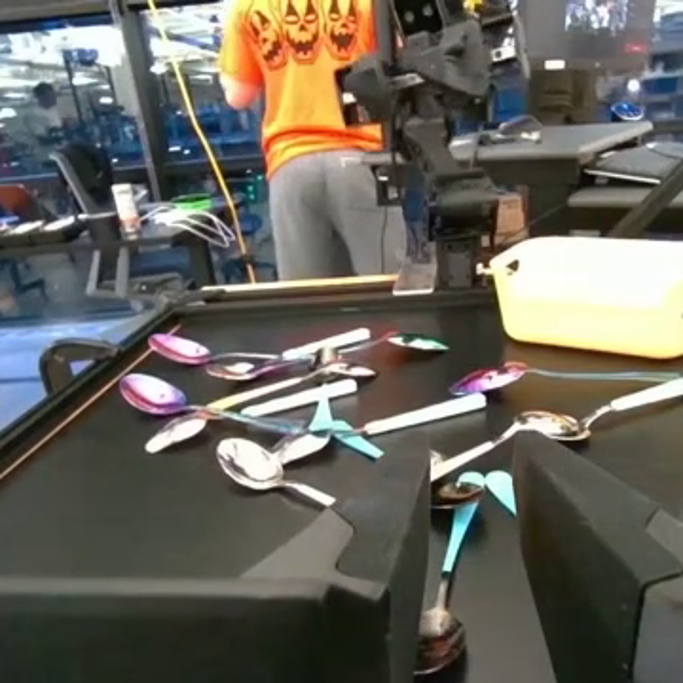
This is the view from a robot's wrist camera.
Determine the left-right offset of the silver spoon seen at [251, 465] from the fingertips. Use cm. 12.0 cm left or so.
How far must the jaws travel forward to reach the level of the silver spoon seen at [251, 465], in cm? 26.8 cm more.
